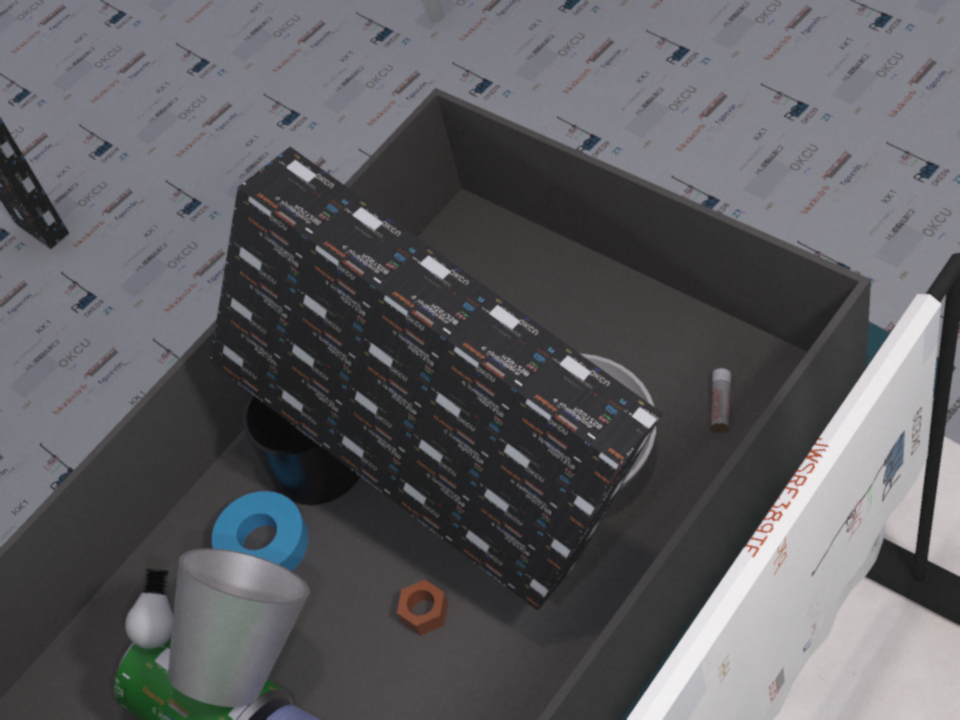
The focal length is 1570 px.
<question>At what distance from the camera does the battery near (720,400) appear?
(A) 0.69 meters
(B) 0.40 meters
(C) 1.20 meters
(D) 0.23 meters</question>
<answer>C</answer>
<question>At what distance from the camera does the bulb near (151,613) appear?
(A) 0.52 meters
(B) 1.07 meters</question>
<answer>B</answer>
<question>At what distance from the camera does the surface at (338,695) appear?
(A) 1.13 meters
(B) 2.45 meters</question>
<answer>A</answer>
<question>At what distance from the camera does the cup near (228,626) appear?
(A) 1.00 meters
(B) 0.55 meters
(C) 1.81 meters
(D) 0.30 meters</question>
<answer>A</answer>
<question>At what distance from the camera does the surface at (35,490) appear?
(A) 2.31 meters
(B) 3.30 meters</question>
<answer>A</answer>
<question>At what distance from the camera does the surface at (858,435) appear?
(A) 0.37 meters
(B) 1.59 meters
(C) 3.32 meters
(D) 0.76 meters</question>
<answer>D</answer>
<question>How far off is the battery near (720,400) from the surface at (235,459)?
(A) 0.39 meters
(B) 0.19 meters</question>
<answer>A</answer>
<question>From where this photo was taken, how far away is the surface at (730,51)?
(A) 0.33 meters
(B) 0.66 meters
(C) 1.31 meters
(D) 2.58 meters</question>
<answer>D</answer>
